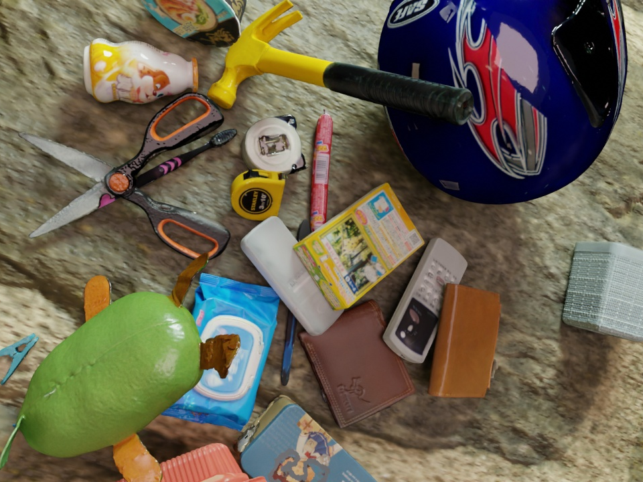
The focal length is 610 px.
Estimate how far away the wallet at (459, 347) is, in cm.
73.7
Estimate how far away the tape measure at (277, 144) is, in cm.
68.3
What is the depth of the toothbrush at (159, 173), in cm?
65.1
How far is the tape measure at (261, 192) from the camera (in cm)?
66.8
